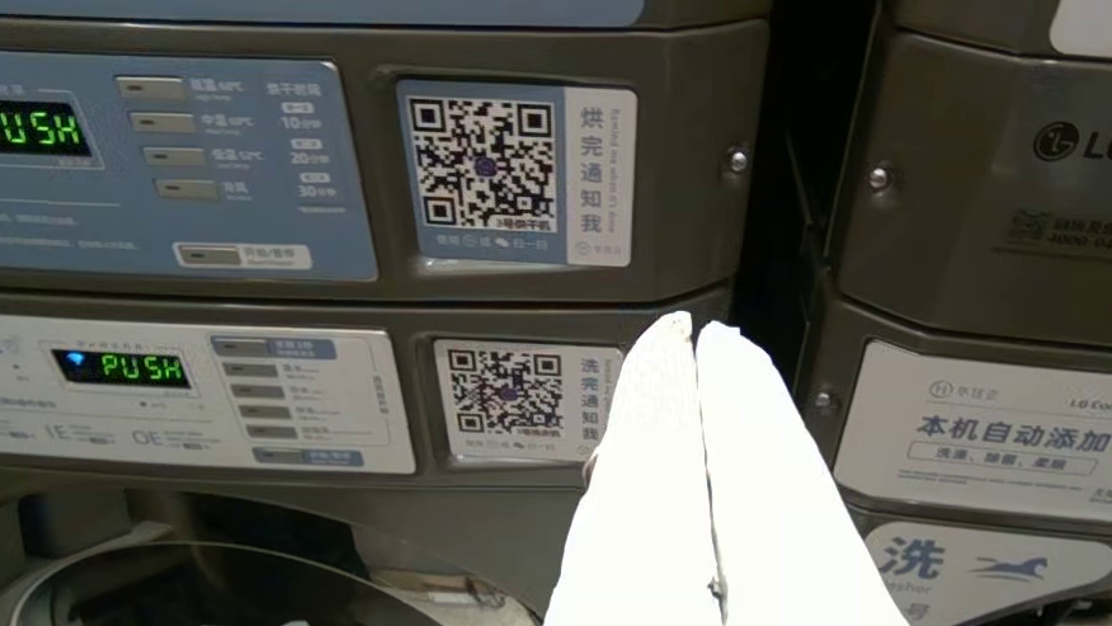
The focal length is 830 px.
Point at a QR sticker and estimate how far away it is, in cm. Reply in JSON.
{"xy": [484, 139], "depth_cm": 35.4}
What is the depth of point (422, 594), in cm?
58.9
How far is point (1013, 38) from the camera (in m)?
0.314
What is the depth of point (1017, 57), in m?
0.318
